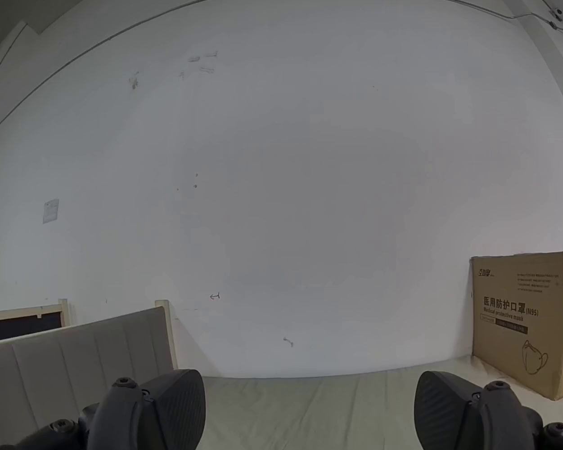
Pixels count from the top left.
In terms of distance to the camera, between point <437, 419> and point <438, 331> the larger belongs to point <438, 331>.
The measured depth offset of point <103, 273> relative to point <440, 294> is 10.1 inches.
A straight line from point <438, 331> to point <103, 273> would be 72.8 inches long.
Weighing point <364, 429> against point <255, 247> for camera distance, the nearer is point <364, 429>.
